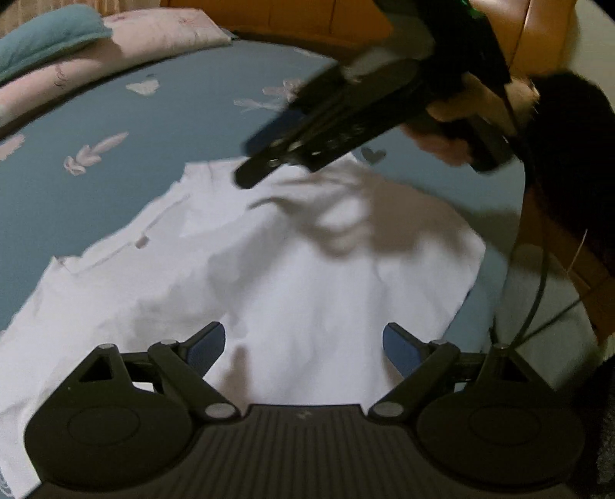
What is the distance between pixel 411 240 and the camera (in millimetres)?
256

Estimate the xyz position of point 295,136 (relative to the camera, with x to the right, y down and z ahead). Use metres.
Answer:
(-0.004, -0.074, 0.162)

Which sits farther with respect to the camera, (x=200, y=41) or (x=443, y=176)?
(x=200, y=41)

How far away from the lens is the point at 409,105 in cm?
12.8

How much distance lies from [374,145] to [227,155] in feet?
0.66

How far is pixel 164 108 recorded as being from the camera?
0.41m

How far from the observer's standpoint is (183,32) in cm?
63.8

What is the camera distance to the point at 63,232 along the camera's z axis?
0.23m

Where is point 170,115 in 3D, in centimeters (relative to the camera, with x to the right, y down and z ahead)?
(-21.9, -23.8, 39.4)

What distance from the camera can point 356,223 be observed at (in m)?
0.26

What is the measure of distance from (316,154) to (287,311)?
0.11m

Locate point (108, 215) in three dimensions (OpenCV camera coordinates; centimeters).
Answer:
(-20.6, -4.7, 25.2)

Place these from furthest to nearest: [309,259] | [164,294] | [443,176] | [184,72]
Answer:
[184,72]
[443,176]
[309,259]
[164,294]

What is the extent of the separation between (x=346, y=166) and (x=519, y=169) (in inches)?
15.70

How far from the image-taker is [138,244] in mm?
226

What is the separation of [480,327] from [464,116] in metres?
0.18

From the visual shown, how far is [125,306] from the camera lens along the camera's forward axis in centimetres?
18.6

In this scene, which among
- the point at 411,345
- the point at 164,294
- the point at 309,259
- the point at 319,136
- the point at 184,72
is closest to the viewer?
the point at 411,345

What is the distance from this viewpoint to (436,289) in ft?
0.74

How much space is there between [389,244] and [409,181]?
4.96 inches

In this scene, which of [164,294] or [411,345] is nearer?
[411,345]

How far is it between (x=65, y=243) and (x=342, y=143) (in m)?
0.28

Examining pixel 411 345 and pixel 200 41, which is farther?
pixel 200 41
